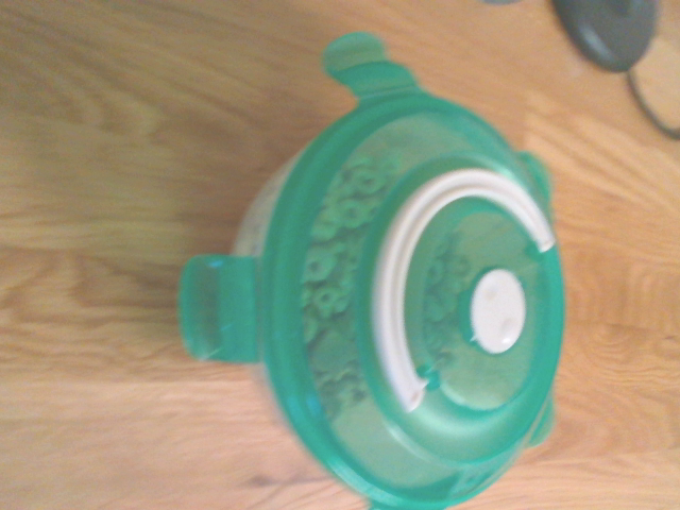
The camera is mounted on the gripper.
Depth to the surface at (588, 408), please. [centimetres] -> Estimated at 45.9 centimetres.
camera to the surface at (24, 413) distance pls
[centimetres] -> 23.7 centimetres or so.
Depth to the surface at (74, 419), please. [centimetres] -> I'd say 24.8 centimetres.
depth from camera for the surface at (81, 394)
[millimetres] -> About 249 millimetres from the camera.
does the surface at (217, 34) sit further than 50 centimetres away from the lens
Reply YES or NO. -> NO
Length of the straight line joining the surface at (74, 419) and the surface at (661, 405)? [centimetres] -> Somewhere around 45.8 centimetres.
